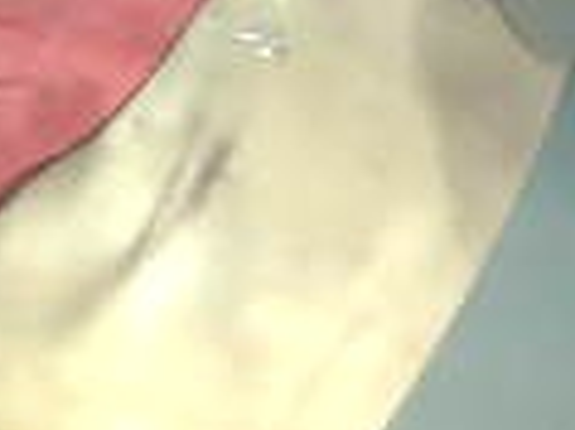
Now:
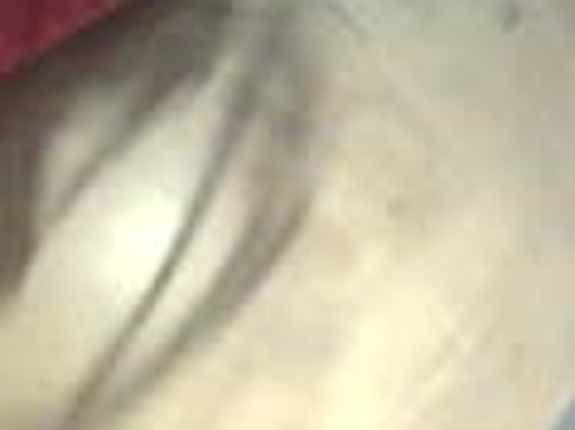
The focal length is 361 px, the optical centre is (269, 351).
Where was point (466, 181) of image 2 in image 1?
[270, 148]
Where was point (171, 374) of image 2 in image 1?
[130, 266]
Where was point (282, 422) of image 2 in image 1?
[195, 295]
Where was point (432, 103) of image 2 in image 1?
[237, 115]
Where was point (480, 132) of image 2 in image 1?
[274, 121]
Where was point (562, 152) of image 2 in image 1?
[350, 114]
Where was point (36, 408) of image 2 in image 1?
[66, 289]
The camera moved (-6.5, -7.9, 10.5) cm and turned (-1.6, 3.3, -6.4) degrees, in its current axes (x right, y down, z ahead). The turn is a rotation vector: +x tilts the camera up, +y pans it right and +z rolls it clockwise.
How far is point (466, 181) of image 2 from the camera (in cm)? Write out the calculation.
Match in image 1: (270, 148)
Lens distortion: too large to triangulate
Estimated depth: about 11.0 cm
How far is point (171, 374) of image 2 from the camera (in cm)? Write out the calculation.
Match in image 1: (130, 266)
Lens distortion: too large to triangulate
Estimated depth: about 11.2 cm
